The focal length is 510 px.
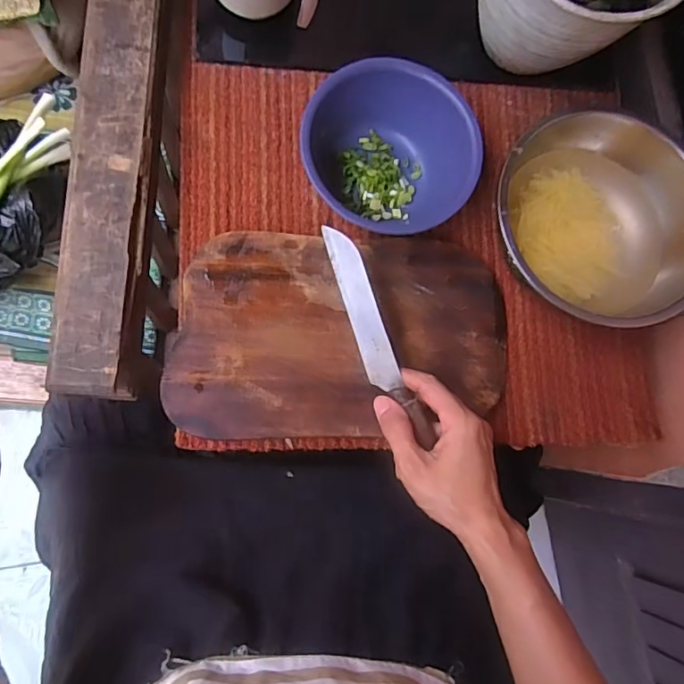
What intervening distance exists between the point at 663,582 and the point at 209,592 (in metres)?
0.66

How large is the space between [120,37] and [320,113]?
0.19 meters

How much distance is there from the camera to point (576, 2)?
1.367 ft

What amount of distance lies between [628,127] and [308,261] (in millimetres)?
300

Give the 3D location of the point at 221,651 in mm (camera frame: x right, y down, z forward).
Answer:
(-88, 228, 359)

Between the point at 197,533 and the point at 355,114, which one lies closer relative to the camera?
the point at 197,533

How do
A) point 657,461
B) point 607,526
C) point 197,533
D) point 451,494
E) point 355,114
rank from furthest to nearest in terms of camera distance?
point 607,526
point 657,461
point 355,114
point 197,533
point 451,494

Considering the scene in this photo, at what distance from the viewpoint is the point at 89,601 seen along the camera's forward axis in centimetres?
38.4

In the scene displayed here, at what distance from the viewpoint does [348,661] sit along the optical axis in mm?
358

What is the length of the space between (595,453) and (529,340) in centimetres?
27.7

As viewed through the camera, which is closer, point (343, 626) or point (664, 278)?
point (343, 626)

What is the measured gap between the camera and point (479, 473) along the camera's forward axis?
372mm

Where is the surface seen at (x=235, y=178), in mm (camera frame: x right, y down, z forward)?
(-102, -154, 488)

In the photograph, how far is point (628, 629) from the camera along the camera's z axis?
786 millimetres

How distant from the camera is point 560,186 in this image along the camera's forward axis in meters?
0.51

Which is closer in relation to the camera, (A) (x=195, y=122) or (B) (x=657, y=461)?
(A) (x=195, y=122)

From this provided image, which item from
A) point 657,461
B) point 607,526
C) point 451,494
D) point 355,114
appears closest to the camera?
point 451,494

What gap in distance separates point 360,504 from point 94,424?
277 mm

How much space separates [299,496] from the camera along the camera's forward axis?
0.48 m

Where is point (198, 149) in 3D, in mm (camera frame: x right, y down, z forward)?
(-136, -180, 485)

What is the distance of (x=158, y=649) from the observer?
37.0 centimetres

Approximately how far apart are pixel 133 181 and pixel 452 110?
0.28 metres

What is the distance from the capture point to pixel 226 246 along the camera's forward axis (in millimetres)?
456
